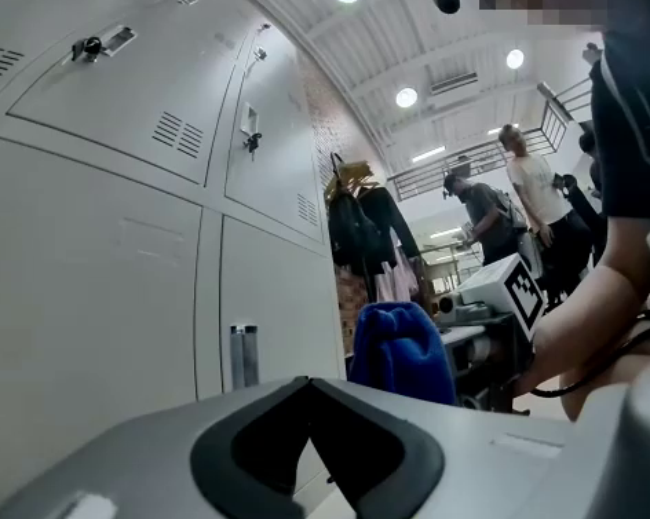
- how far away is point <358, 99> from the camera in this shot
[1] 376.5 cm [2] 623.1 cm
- 1
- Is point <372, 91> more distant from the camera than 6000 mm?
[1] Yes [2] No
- 2
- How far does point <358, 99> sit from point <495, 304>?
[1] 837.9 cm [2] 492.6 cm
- 2
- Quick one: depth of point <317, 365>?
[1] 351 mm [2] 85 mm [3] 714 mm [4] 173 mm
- 1
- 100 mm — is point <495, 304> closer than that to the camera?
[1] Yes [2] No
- 2
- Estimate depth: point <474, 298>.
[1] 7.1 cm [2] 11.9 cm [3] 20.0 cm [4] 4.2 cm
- 3
